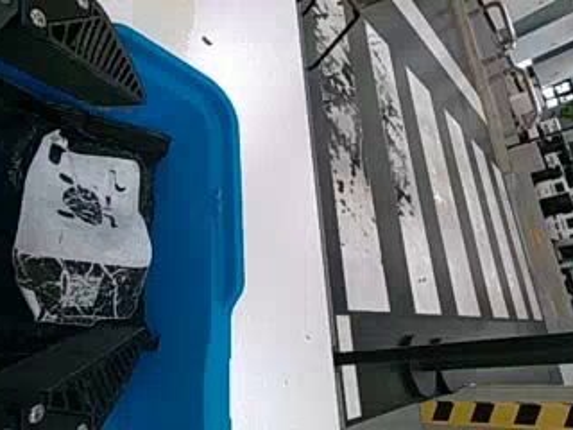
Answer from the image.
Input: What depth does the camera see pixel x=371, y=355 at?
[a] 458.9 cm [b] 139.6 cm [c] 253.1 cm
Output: [b] 139.6 cm
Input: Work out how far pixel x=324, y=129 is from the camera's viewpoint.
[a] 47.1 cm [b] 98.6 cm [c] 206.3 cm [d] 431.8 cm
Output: [c] 206.3 cm
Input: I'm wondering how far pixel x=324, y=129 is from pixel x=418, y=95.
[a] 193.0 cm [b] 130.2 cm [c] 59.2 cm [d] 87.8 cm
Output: [a] 193.0 cm
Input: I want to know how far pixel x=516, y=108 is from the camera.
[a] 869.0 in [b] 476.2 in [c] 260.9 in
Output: [c] 260.9 in
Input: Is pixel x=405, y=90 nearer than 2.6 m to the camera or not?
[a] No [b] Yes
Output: [a] No
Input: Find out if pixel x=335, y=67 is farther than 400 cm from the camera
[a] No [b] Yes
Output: [a] No
